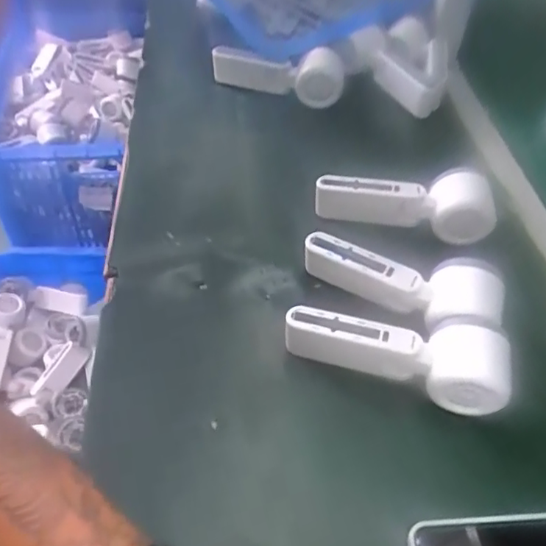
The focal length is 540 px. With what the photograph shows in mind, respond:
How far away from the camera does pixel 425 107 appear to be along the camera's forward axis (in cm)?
66.9

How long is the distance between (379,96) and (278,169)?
0.554ft

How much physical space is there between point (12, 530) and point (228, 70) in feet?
1.74

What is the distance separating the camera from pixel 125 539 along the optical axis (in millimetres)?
261

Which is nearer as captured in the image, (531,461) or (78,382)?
(531,461)

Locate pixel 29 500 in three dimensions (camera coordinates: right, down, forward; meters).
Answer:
(-0.120, 0.112, 0.266)

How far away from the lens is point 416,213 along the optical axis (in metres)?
0.51

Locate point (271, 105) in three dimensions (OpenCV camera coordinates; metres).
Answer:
(-0.001, -0.199, 0.643)

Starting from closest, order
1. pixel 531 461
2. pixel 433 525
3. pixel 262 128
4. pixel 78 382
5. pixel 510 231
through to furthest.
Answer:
pixel 433 525 < pixel 531 461 < pixel 510 231 < pixel 262 128 < pixel 78 382

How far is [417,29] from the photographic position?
26.84 inches

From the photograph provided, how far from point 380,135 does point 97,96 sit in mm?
587

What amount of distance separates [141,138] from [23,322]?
1.371 feet

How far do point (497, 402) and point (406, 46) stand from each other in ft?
1.59

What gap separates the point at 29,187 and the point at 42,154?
106 millimetres

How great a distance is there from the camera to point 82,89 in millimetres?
1019

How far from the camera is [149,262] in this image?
1.619ft

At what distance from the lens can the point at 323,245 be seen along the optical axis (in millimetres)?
454

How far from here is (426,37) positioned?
2.272 feet

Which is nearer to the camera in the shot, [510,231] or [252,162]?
[510,231]

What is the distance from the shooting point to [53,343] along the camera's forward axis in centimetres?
86.6

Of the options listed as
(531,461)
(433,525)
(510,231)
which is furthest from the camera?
(510,231)

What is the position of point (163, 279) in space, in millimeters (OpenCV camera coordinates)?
(-97, 6, 482)

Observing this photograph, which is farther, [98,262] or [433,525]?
[98,262]
